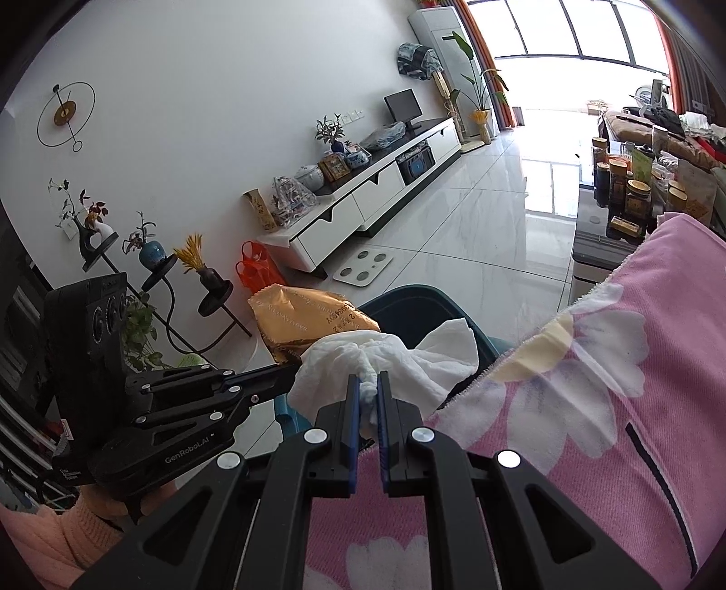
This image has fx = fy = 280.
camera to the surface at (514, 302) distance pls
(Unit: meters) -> 1.014 meters
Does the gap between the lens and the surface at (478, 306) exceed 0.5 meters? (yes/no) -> Yes
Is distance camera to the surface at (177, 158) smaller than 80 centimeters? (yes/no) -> No
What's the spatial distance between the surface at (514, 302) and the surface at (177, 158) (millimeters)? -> 1809 millimeters
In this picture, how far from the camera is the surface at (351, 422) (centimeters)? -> 8.8 centimeters
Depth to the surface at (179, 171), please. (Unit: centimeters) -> 111.1 centimeters
